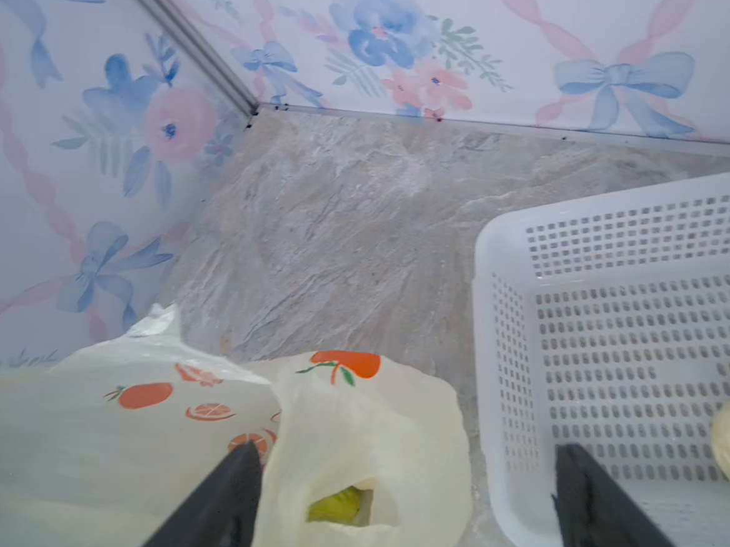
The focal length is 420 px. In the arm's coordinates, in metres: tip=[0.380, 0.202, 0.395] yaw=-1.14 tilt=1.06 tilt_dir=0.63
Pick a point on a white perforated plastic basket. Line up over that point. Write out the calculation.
White perforated plastic basket: pixel (496, 268)
Where the gripper would land: (543, 500)
Gap right in the image ~ -0.015 m
Gap up in the image ~ 0.187 m
Image right, in the arm's axes = (cos(yaw), sin(yaw)) = (cos(-1.14), sin(-1.14)) = (0.418, -0.909)
Image up, in the arm's axes = (-sin(yaw), cos(yaw)) = (0.909, 0.418)
Move = gap right * image right + gap up * image up = -0.015 * (0.418, -0.909) + 0.187 * (0.909, 0.418) = (0.164, 0.092) m
Target = tip + move = (0.380, 0.202) + (0.164, 0.092) = (0.544, 0.294) m
Length of the move = sqrt(0.164**2 + 0.092**2) = 0.188 m
Already lined up (within 0.02 m)? 0.188 >= 0.02, so no
